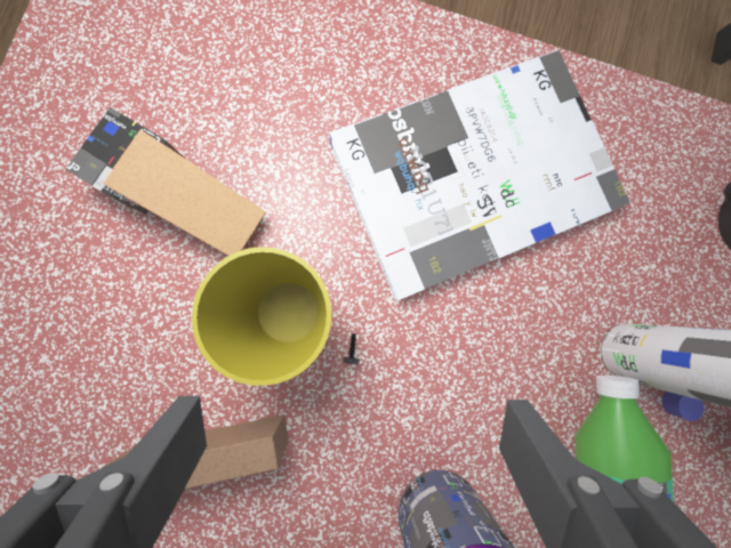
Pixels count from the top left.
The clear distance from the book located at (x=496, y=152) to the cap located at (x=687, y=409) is 180 millimeters.
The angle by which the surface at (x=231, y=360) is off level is 83°.
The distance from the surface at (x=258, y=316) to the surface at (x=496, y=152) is 267 millimeters.
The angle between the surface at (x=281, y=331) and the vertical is 90°.
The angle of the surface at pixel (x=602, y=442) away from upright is 25°.
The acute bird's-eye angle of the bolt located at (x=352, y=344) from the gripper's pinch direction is 85°.
